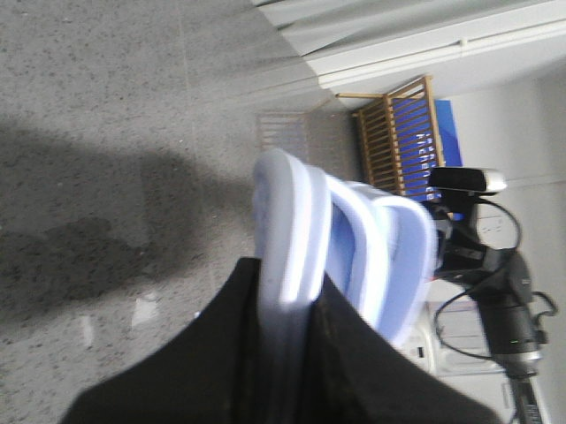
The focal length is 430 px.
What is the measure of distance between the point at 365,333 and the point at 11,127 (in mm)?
255

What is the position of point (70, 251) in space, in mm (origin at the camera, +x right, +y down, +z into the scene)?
(-137, 38, 281)

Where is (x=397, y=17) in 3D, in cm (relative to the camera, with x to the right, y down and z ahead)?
(23.0, -35.5, 88.4)

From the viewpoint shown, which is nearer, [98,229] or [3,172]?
[3,172]

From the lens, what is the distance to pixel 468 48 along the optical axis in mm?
1157

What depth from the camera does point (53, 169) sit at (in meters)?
0.279

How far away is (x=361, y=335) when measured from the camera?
0.262 ft

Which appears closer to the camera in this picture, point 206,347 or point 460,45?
point 206,347

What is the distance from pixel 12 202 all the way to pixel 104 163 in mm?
84

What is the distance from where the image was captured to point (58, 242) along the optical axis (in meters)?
0.274

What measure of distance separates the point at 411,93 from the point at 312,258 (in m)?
1.612

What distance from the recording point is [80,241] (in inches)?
11.42

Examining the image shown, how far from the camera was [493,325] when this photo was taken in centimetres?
50.1

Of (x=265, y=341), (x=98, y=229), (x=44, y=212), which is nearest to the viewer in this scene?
(x=265, y=341)

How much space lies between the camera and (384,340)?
0.079 metres

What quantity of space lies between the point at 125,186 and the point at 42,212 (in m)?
0.082

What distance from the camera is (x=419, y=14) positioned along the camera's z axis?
886mm

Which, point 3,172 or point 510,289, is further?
point 510,289

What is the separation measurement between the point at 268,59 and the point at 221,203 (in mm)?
374

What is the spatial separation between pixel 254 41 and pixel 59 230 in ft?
1.725

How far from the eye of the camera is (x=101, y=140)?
326 millimetres

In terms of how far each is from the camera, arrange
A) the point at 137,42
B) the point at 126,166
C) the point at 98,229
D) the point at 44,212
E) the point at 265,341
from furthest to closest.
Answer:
1. the point at 137,42
2. the point at 126,166
3. the point at 98,229
4. the point at 44,212
5. the point at 265,341

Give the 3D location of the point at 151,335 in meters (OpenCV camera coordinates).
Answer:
(-0.104, 0.112, 0.343)
